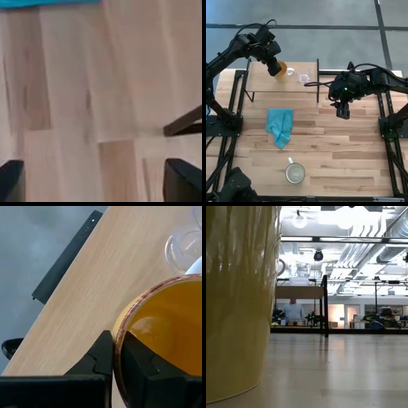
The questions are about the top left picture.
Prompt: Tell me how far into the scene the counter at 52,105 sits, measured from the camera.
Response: around 43.0 centimeters

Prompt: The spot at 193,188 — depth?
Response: around 8.7 centimeters

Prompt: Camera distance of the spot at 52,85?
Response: around 43.4 centimeters

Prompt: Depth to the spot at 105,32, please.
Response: around 45.7 centimeters

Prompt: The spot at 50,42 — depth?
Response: around 44.4 centimeters

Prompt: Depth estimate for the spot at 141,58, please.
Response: around 45.8 centimeters

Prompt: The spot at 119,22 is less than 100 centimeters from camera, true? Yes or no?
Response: yes

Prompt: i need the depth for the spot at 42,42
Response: around 44.2 centimeters

